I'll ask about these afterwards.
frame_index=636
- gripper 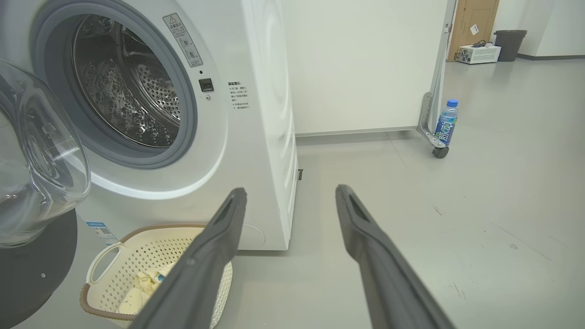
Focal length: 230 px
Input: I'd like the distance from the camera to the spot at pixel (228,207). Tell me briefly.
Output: Close to 4 inches.
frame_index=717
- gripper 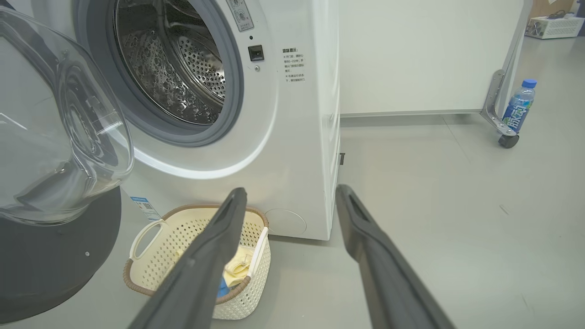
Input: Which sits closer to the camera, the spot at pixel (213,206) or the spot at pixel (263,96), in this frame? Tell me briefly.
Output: The spot at pixel (263,96) is closer.
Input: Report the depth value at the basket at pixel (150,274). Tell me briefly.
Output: I'd say 20 inches.
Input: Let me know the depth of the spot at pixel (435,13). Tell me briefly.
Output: Around 29 inches.
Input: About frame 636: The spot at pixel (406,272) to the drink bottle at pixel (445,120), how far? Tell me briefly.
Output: Close to 44 inches.
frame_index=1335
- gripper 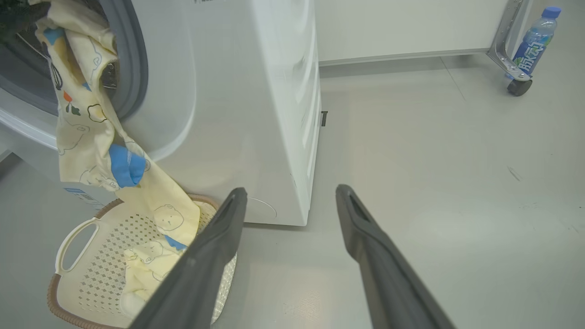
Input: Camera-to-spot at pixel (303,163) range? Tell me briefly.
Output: I'd say 16 inches.
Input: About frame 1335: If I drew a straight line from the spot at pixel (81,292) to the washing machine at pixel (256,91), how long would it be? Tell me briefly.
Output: Approximately 19 inches.
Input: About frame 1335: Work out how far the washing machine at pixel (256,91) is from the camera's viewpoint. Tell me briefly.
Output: 9 inches.
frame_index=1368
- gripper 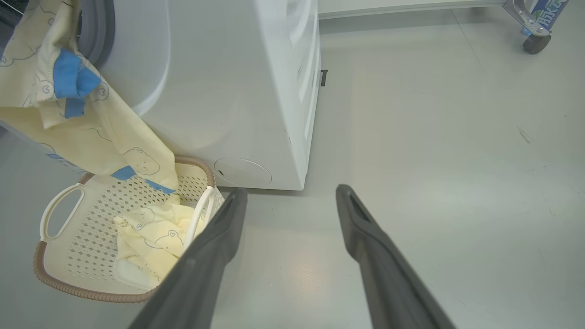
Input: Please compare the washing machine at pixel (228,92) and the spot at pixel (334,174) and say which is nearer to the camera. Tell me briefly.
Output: Going with the washing machine at pixel (228,92).
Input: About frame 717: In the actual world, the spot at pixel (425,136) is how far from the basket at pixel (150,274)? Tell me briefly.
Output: It's about 40 inches.
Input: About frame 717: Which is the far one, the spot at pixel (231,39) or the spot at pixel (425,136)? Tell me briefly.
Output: I'd go with the spot at pixel (425,136).
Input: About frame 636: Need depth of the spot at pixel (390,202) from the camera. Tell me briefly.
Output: It's 30 inches away.
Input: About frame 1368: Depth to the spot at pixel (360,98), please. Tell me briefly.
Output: 24 inches.
